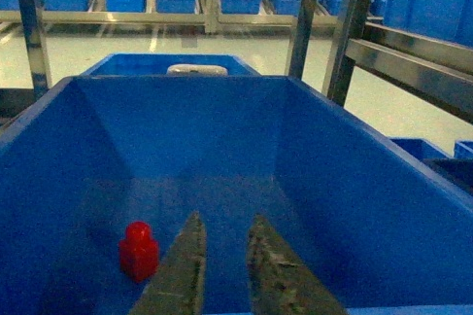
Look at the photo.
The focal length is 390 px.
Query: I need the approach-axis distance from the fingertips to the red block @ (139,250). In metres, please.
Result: about 0.206 m
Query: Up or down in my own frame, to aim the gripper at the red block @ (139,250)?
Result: down
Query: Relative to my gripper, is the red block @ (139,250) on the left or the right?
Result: left
